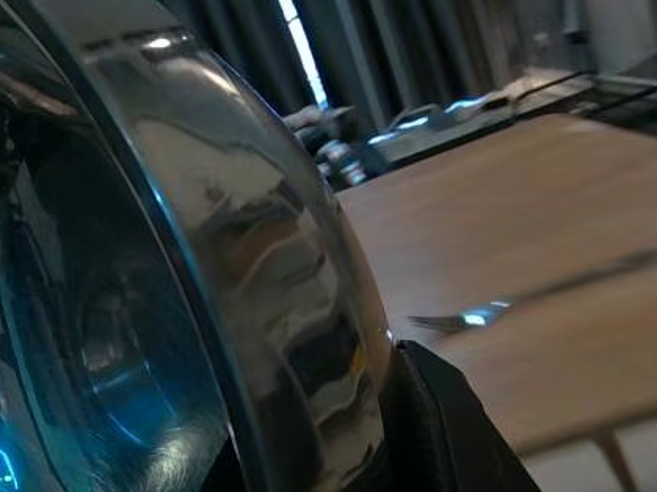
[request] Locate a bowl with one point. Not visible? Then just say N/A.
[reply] [13, 307]
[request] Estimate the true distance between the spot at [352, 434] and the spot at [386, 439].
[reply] roughly 0.7 cm
